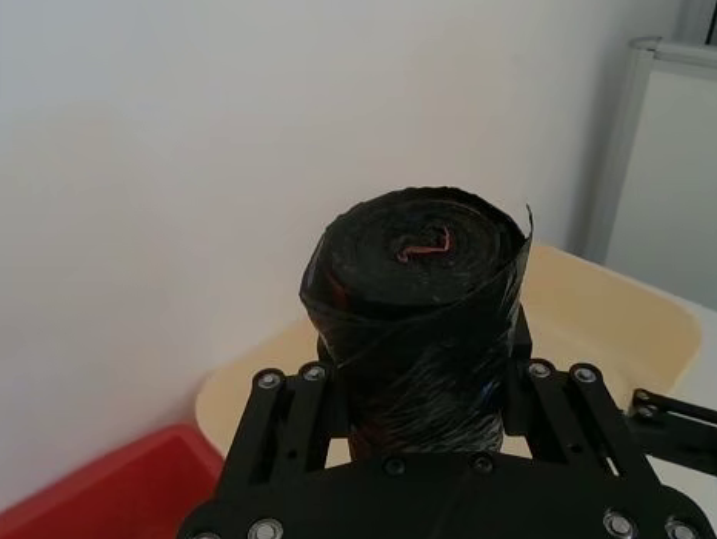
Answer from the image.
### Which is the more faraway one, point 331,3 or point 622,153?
Point 622,153 lies farther out.

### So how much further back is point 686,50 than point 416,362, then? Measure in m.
Close to 0.536 m.

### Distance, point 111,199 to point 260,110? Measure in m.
Roughly 0.105 m in a straight line.

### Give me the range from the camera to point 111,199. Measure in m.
It's roughly 0.333 m from the lens.

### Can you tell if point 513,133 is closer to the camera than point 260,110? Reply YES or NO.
NO.

